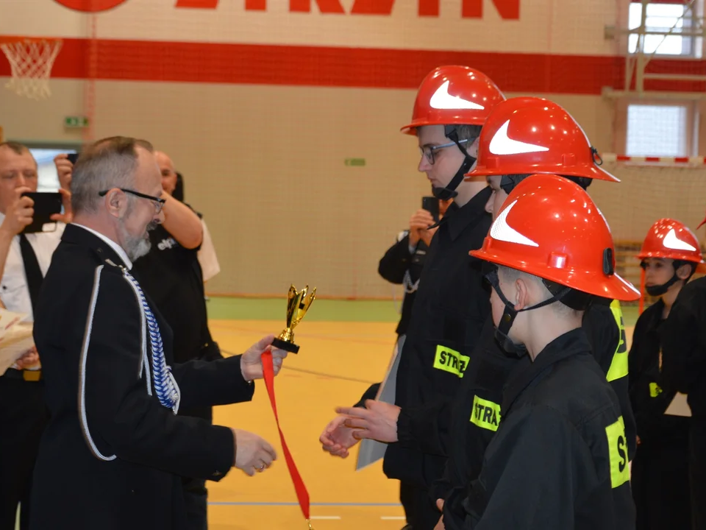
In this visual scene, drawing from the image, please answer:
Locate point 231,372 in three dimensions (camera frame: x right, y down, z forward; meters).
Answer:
(-0.45, 0.40, 3.00)

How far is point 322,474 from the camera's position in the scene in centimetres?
626

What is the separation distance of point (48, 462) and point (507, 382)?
4.68 feet

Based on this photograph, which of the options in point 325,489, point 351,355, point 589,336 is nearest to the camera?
point 589,336

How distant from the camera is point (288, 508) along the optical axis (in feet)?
18.0

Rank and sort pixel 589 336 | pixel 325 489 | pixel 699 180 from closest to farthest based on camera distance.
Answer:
pixel 589 336, pixel 325 489, pixel 699 180

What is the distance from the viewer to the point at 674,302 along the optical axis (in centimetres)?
392

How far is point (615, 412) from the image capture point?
1824 mm

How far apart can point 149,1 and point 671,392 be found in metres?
13.7

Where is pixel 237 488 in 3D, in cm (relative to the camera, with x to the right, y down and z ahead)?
(-85, 165, 595)

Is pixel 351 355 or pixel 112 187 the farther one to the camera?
pixel 351 355

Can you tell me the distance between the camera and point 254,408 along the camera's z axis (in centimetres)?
812

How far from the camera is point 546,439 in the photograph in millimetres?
1721

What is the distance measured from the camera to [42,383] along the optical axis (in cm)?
418

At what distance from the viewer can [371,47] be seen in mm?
15586

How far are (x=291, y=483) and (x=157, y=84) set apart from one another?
11.2 metres

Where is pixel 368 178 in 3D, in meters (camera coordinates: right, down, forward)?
(0.29, -1.69, 15.76)

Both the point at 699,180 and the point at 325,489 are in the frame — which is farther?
the point at 699,180

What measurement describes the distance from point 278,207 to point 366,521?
35.6ft

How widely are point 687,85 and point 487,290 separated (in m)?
15.0

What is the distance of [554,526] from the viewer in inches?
67.1

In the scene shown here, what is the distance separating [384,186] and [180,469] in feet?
44.5

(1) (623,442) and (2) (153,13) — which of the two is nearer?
(1) (623,442)
